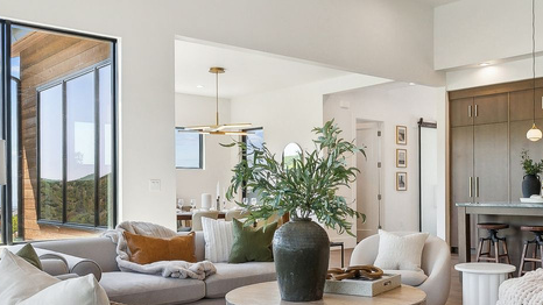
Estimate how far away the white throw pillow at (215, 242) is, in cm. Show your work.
Edge pixels: (216, 218), (218, 263)
Actual span ≈ 37.3 cm
Apparent span = √((218 - 216)² + (263 - 218)²) = 45 px
Focal length ≈ 610 px
Distance from the camera = focal length × actual span / apparent span = 610 × 37.3 / 45 = 505.6 cm
